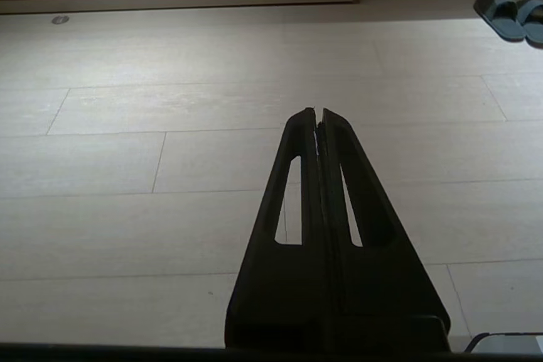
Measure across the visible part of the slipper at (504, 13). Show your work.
True size ~ 11.4 cm
Endpoints: (491, 27), (516, 2)
Size in the image = sqrt((516 - 491)**2 + (27 - 2)**2) = 35 px
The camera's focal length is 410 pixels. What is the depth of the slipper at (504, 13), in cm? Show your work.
Depth = focal length * true size / size in the image = 410 * 11.4 / 35 = 133.5 cm
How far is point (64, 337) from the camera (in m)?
0.676
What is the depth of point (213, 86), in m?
1.186
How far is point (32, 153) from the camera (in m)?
1.015
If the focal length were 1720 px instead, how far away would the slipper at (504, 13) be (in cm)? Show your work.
Depth = focal length * true size / size in the image = 1720 * 11.4 / 35 = 560.2 cm
